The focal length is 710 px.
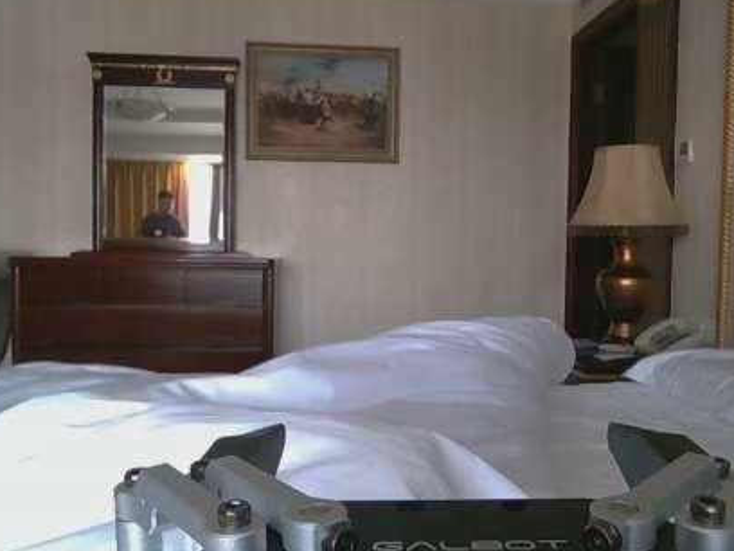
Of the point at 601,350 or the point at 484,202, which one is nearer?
the point at 601,350

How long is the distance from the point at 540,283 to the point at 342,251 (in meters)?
1.08

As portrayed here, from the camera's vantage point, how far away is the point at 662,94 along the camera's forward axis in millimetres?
2687

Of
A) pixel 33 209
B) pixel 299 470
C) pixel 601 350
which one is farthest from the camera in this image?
pixel 33 209

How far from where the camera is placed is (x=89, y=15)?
3592 mm

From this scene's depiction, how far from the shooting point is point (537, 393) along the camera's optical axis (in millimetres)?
1122

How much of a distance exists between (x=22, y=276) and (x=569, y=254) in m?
2.64

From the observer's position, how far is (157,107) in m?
3.59

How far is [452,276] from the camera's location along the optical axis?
12.344 feet

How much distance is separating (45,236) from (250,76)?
4.249 feet

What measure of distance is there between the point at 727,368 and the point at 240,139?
2685 mm

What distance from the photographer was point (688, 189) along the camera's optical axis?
8.258 feet

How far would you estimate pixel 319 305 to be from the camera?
146.72 inches

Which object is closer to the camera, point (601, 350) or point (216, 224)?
point (601, 350)

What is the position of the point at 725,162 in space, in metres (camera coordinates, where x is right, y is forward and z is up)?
(1.170, 2.247, 0.367)

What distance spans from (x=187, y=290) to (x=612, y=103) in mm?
2292

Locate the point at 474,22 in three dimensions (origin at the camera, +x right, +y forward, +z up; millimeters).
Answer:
(565, 3711, 1330)

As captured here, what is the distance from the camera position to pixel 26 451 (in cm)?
47.3

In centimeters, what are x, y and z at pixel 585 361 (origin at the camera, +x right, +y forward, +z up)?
(68.9, 220.2, -27.0)

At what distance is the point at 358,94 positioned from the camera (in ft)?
12.08

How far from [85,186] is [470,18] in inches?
84.45

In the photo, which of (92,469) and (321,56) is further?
(321,56)

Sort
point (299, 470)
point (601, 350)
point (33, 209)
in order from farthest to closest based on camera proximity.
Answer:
point (33, 209), point (601, 350), point (299, 470)
